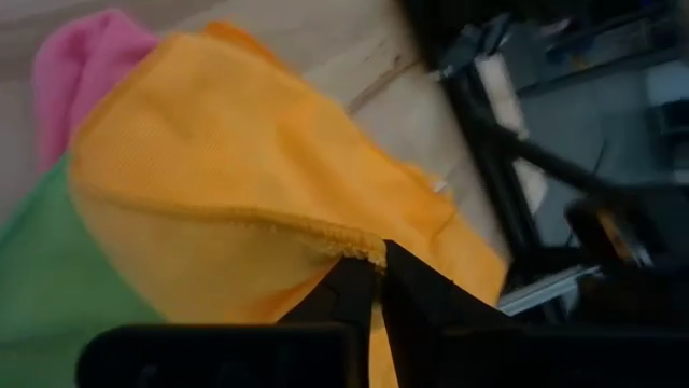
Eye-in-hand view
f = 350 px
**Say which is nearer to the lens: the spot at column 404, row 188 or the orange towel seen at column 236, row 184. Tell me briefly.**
That's the orange towel seen at column 236, row 184.

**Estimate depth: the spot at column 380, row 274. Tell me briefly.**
Approximately 0.092 meters.

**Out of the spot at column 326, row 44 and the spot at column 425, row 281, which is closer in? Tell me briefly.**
the spot at column 425, row 281

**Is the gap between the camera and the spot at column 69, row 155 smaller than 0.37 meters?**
Yes

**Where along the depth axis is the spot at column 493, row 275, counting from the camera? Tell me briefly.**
0.461 meters or so.

